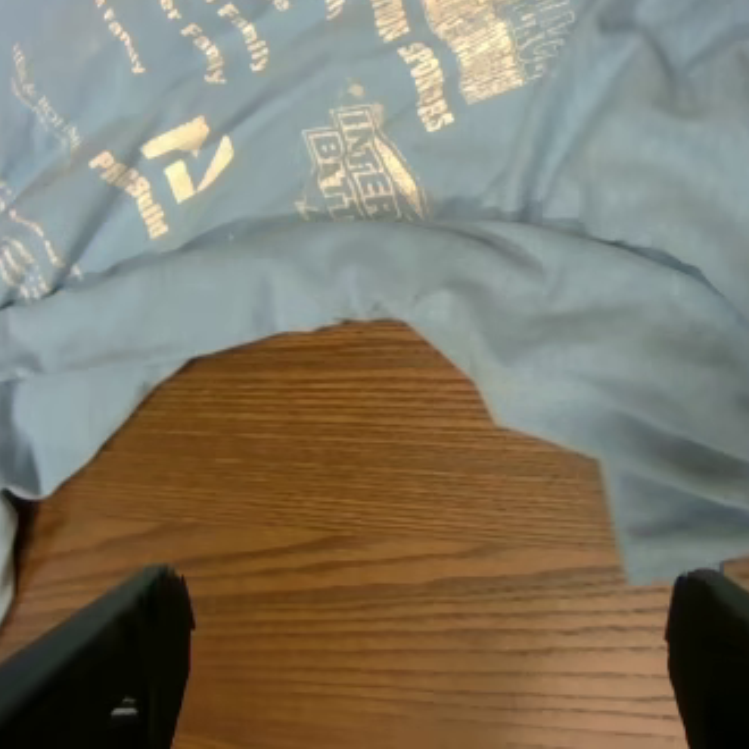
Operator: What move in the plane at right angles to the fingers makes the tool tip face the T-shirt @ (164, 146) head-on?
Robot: left 12.9 cm; up 0.8 cm
